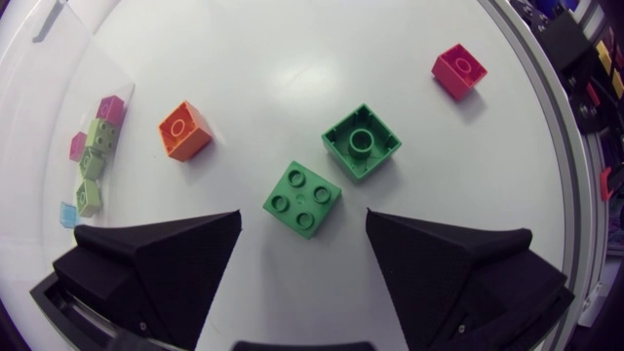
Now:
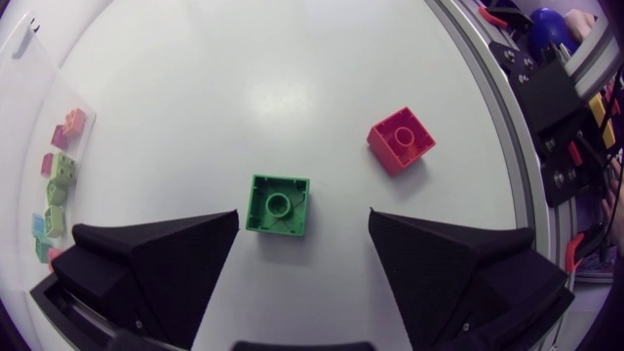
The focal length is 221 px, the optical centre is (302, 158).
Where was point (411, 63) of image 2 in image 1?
[449, 17]
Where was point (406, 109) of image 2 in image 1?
[459, 45]
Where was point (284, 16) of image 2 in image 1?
out of view
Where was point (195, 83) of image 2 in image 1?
[254, 35]
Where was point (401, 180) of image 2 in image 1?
[464, 106]
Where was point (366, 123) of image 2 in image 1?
[426, 60]
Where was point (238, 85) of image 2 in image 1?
[302, 33]
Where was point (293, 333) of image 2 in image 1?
hidden
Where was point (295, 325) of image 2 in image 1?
hidden
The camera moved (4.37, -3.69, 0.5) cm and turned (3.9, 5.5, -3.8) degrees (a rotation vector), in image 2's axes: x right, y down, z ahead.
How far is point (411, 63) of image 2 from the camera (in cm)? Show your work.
Match in image 1: (449, 17)
Lens distortion: too large to triangulate
Depth ≈ 17.3 cm
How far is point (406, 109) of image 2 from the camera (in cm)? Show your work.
Match in image 1: (459, 45)
Lens distortion: too large to triangulate
Depth ≈ 13.1 cm
